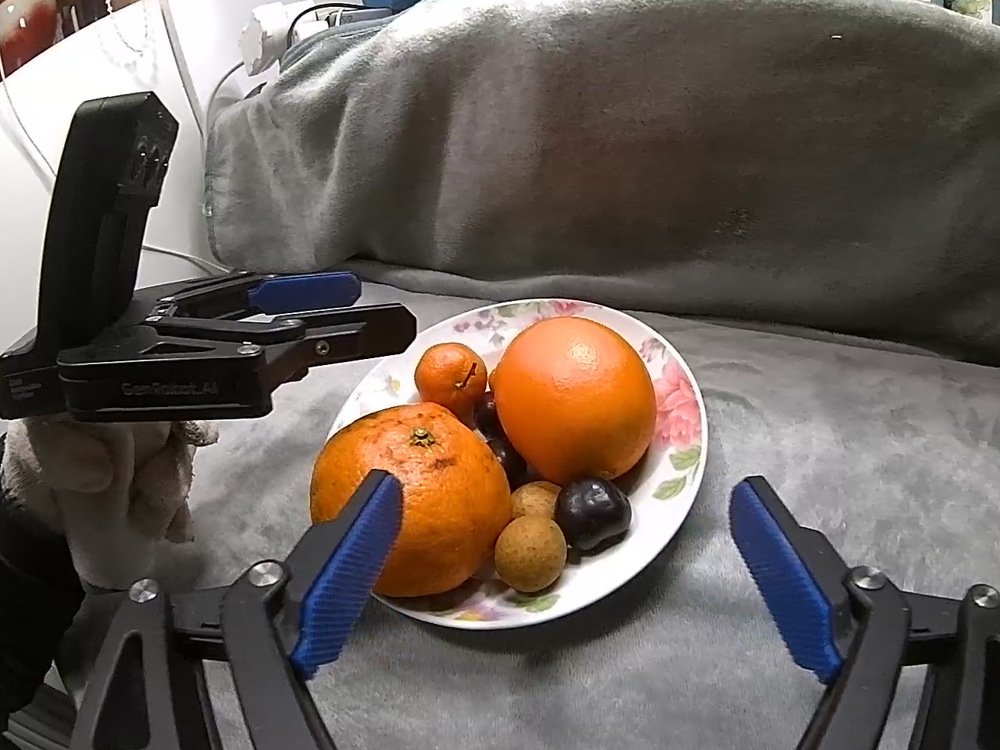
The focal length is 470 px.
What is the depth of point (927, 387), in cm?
19.6
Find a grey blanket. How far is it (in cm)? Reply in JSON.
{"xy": [633, 726], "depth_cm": 12.1}
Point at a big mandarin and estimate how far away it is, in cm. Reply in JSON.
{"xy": [569, 385], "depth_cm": 16.8}
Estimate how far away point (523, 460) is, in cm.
19.8
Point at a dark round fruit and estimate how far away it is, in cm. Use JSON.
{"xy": [590, 509], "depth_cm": 15.6}
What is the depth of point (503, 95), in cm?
22.8
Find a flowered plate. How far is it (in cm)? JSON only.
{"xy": [667, 478], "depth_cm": 17.4}
